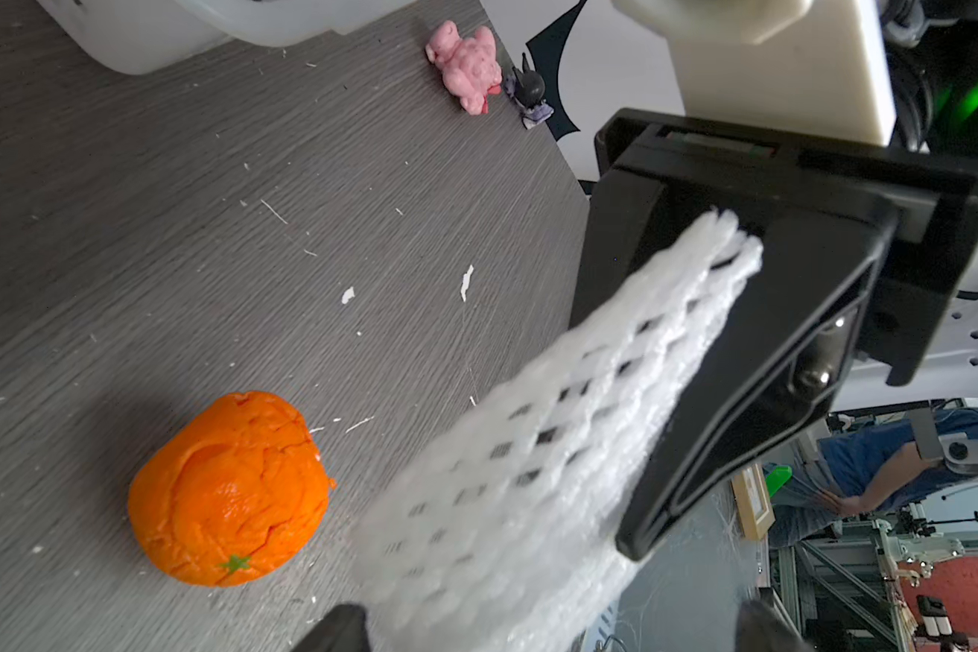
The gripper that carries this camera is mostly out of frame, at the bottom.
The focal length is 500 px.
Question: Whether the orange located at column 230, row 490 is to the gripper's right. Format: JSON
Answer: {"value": false}

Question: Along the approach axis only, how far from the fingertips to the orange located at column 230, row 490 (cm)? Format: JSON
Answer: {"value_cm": 6.8}

